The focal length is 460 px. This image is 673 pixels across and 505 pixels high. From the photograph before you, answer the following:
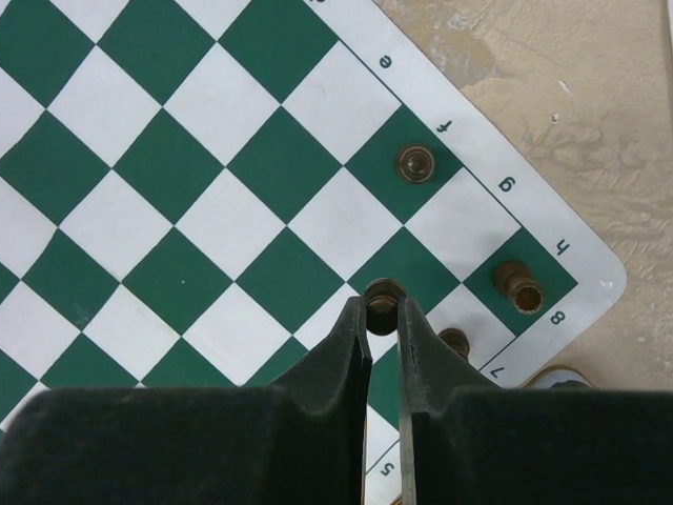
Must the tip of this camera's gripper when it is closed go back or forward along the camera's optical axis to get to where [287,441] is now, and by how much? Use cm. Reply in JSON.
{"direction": "back", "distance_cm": 10.9}

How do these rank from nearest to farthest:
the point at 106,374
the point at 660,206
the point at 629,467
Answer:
the point at 629,467 → the point at 660,206 → the point at 106,374

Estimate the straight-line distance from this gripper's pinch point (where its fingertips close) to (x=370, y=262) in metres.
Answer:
0.060

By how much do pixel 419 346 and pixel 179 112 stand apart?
16.1 centimetres

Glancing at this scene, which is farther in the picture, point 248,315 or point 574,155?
point 248,315

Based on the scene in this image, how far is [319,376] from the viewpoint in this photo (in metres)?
0.084

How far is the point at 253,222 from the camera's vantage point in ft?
0.694

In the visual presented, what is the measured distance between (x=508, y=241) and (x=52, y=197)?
8.19 inches

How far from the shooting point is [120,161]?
0.215m

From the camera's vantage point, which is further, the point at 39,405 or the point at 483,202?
the point at 483,202

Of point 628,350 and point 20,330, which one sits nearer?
point 628,350

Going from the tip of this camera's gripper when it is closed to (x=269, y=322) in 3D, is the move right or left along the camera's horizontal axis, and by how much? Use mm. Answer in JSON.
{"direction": "left", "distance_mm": 46}

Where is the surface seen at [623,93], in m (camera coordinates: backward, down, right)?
(-0.179, -0.067, 0.120)

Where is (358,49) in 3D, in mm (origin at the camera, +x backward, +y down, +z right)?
(-191, -84, 9)

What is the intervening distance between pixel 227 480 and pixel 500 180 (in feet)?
0.606

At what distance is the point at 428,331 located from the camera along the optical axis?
10.8 cm

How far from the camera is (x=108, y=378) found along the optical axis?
238 millimetres

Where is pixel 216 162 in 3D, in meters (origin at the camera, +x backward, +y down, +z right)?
(-0.209, -0.040, -0.052)

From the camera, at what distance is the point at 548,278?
196mm

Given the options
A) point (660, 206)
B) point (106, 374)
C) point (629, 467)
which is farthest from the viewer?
point (106, 374)

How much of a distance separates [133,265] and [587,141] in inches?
8.33

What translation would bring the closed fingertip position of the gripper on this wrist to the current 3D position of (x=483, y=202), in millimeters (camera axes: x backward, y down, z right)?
(-46, -39, 49)

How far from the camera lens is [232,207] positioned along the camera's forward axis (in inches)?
8.33

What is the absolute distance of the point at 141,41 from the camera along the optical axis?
0.669 ft

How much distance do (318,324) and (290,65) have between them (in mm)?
115

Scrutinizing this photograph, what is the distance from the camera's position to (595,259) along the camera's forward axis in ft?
0.628

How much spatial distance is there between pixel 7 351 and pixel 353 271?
17.8cm
